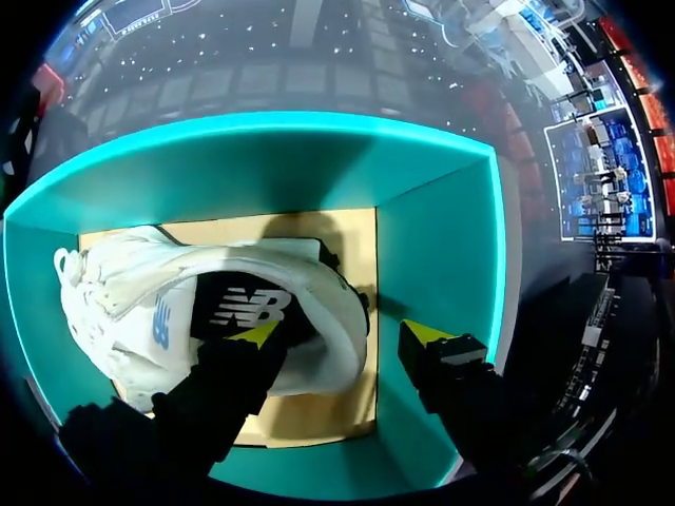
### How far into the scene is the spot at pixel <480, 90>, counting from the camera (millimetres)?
That's 271 mm.

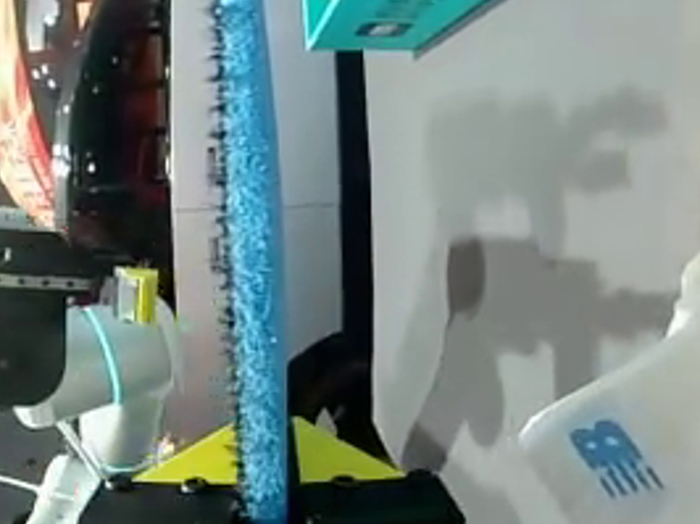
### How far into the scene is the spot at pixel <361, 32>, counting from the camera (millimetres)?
That's 579 mm.

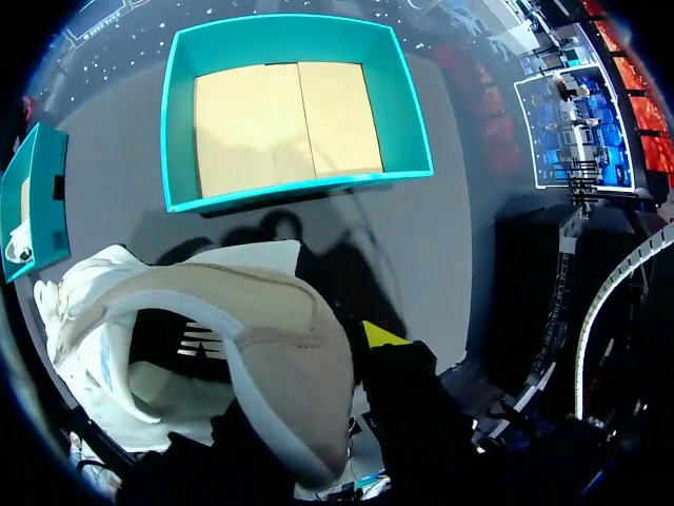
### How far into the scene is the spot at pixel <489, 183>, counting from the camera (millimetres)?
That's 1544 mm.

